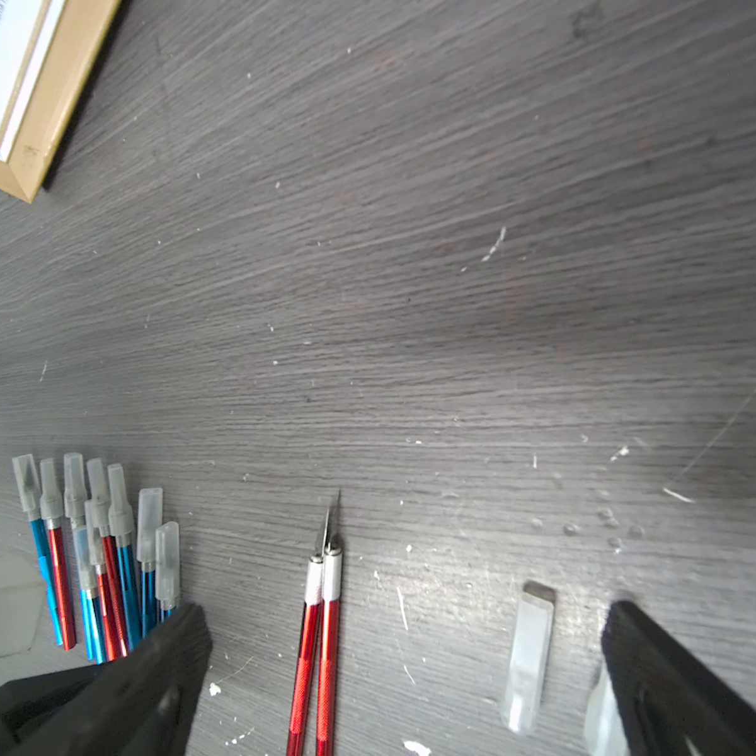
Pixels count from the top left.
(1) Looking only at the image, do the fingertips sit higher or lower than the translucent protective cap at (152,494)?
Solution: lower
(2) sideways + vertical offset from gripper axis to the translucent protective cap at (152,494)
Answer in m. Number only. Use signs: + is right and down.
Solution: [-0.161, 0.084]
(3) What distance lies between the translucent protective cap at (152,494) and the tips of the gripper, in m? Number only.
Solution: 0.228
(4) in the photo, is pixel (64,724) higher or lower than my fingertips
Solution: lower
